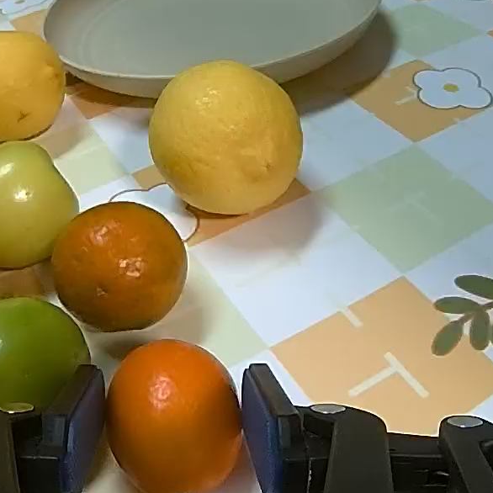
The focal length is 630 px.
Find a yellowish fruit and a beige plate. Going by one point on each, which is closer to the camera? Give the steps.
Yellowish fruit: at (227, 142), depth ≈ 21.0 cm
Beige plate: at (278, 5), depth ≈ 36.1 cm
Compare the depths: 21.0 < 36.1
Closer: yellowish fruit
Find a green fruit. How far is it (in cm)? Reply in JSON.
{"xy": [17, 351], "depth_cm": 16.7}
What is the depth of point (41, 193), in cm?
22.4
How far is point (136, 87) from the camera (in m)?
0.290
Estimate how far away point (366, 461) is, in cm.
8.1
